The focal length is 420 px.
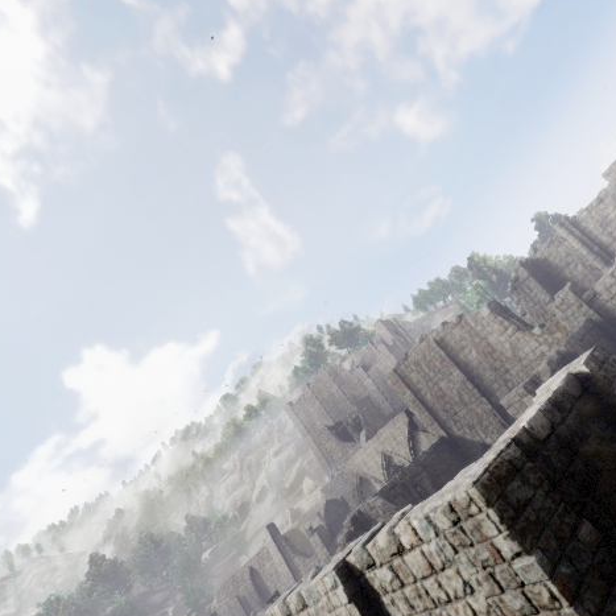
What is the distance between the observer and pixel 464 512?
6338 millimetres

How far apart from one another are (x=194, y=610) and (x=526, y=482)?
71.6m

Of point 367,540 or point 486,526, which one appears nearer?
point 486,526

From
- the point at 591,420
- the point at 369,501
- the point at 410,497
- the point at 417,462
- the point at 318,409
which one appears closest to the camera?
the point at 591,420

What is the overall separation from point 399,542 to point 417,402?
85.3 ft

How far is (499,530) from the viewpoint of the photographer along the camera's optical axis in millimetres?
5982

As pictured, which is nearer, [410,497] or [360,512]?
[360,512]

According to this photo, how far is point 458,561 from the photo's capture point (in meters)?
7.22

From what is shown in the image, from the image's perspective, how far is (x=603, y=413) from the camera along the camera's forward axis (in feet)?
28.2

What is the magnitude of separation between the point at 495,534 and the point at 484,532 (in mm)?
157

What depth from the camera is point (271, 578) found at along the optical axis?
4643 centimetres

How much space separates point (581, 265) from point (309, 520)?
68.4 metres

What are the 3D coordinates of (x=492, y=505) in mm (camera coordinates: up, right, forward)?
(-2702, 2557, 5994)

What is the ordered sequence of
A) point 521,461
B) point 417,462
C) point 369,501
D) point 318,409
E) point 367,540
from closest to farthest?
point 521,461 < point 367,540 < point 369,501 < point 417,462 < point 318,409

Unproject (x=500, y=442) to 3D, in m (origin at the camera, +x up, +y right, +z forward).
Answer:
(-2.40, 3.49, 7.73)

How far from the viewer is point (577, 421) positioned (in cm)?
810

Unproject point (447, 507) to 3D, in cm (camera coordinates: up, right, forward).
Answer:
(-296, 211, 656)

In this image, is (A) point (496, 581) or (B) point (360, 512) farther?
(B) point (360, 512)

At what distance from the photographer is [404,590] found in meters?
8.51

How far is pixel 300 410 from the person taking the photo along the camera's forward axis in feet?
224

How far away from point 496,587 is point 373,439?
106 feet

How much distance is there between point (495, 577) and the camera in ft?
20.5

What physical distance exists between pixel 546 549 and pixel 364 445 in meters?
34.9
